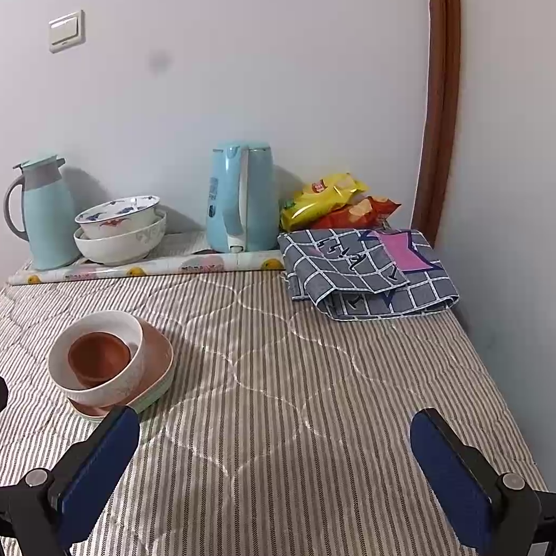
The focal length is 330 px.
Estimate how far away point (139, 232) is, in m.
0.532
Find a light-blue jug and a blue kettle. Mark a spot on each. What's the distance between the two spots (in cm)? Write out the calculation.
Light-blue jug: pixel (50, 225), depth ≈ 54.0 cm
Blue kettle: pixel (240, 164), depth ≈ 47.4 cm
Offset across the image ≈ 40.8 cm
Depth offset = 54.0 - 47.4 = 6.6 cm
Straight-line distance = √(offset across the image² + depth offset²) = √(40.8² + 6.6²) = 41.3 cm
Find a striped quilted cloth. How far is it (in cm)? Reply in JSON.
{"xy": [273, 485], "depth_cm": 28.2}
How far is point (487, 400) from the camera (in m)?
0.350
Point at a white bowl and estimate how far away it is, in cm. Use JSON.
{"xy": [122, 249], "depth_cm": 53.3}
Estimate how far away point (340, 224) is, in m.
0.576
